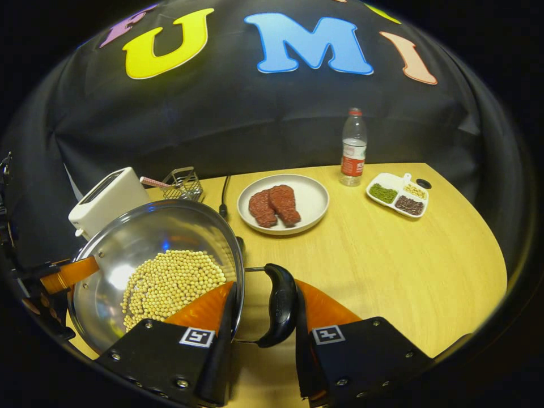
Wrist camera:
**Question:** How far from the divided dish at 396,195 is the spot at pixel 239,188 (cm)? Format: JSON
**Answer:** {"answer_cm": 42}

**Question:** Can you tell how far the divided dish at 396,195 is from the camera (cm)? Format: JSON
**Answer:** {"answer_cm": 37}

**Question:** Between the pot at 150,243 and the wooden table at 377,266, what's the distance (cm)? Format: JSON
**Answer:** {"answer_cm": 36}

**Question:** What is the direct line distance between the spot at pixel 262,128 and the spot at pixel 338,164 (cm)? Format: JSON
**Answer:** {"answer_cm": 27}

